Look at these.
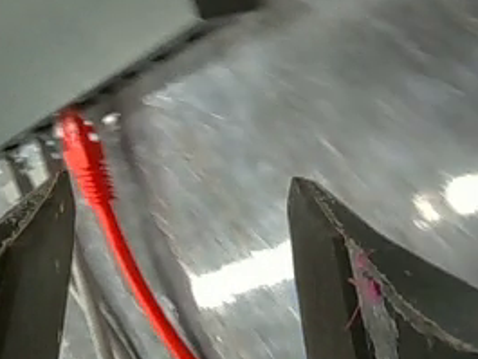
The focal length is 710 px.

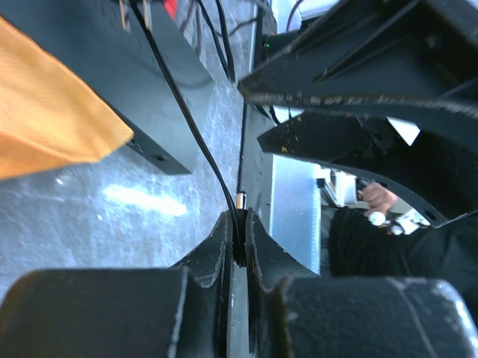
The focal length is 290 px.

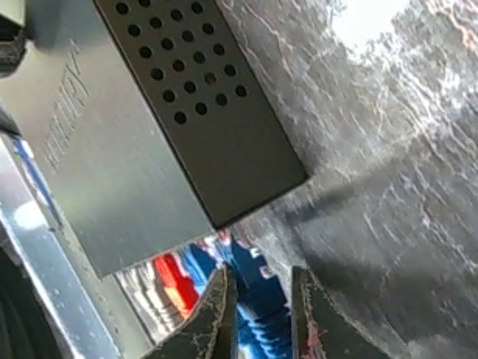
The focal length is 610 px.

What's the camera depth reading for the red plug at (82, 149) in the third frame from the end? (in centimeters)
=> 24 cm
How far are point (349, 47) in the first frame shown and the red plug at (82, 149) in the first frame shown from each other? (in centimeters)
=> 11 cm
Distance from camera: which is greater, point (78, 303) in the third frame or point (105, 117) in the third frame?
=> Point (78, 303) in the third frame
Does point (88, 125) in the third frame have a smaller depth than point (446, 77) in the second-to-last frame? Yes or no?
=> No
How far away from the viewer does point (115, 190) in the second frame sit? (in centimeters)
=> 20 cm
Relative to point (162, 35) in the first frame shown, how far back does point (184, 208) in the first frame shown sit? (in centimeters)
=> 5 cm
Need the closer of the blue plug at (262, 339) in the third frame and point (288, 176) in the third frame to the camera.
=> Point (288, 176) in the third frame
